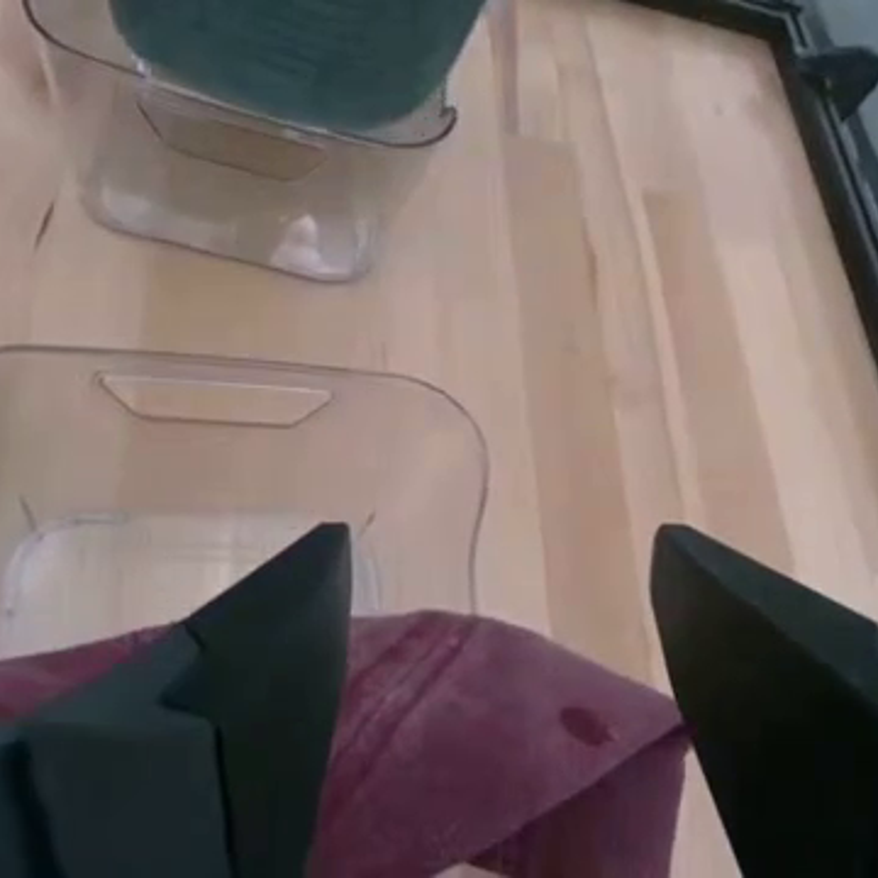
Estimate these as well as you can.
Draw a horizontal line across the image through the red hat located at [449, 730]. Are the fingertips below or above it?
above
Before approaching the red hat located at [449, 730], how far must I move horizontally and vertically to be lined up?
1 centimetre to the left, then 4 centimetres down
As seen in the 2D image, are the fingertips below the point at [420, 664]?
no
